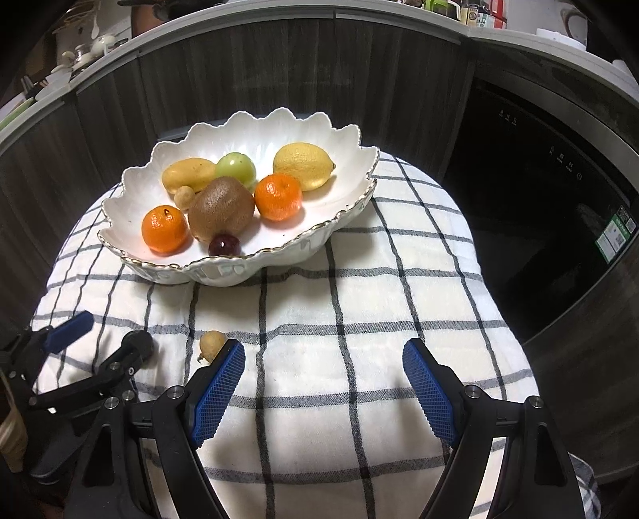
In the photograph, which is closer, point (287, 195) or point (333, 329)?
point (333, 329)

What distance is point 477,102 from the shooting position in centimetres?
45.3

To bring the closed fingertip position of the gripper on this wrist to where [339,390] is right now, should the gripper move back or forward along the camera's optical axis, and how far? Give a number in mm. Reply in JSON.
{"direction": "forward", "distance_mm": 21}

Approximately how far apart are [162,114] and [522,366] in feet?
3.303

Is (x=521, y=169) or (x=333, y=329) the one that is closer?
(x=333, y=329)

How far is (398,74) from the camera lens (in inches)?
19.59

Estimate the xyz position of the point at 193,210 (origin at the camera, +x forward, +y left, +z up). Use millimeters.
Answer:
(186, 111, 55)

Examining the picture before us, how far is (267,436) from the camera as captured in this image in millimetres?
129

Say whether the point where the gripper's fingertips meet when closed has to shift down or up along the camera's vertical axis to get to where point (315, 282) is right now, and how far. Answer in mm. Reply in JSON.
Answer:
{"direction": "up", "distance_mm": 30}

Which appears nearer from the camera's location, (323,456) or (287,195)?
(323,456)

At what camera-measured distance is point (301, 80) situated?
53.0cm

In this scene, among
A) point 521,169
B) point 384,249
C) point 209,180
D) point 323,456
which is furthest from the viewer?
point 521,169

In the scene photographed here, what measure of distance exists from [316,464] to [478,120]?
778mm

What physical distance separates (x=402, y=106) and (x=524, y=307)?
2.075 feet

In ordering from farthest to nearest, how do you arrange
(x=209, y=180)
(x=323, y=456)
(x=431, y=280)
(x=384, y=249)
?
(x=209, y=180) → (x=384, y=249) → (x=431, y=280) → (x=323, y=456)

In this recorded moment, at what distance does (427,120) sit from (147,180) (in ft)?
2.473

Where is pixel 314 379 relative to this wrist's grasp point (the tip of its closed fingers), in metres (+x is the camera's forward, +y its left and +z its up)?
(0.026, 0.007, -0.034)

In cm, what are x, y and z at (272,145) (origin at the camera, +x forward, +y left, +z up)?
(30.3, 7.0, 17.9)

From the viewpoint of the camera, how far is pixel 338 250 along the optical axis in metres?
0.226

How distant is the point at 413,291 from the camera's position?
200 mm

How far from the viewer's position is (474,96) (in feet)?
1.498

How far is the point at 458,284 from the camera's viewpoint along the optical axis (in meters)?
0.205

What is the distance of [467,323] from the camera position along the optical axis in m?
0.180

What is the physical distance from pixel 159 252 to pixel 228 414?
161mm

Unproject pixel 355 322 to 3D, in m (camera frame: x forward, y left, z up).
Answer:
(0.182, -0.024, -0.036)

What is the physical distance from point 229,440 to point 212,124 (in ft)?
2.673

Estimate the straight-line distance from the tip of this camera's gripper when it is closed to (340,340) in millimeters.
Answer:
47
